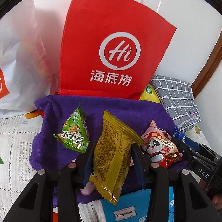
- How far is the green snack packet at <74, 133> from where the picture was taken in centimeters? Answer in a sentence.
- Relative to the camera, the green snack packet at <74, 133> sits at a depth of 16.6 centimeters.
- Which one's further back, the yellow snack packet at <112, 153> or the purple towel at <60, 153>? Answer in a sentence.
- In terms of distance to the camera, between the yellow snack packet at <112, 153> and the purple towel at <60, 153> the larger belongs to the purple towel.
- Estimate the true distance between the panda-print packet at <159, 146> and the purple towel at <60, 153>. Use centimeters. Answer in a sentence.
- As the crow flies, the panda-print packet at <159, 146> to the purple towel at <60, 153> is 17.9 centimeters.
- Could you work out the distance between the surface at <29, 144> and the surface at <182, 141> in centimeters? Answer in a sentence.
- The surface at <182, 141> lies at a distance from the surface at <29, 144> of about 28.9 centimeters.
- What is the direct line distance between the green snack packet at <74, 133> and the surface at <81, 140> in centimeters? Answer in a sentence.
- As the crow flies, the green snack packet at <74, 133> to the surface at <81, 140> is 1.7 centimeters.
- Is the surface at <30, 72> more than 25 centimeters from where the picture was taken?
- No
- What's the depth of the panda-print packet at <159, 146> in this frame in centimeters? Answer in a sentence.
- The depth of the panda-print packet at <159, 146> is 16.9 centimeters.
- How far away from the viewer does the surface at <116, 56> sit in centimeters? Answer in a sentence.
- In this image, the depth of the surface at <116, 56> is roughly 18.8 centimeters.
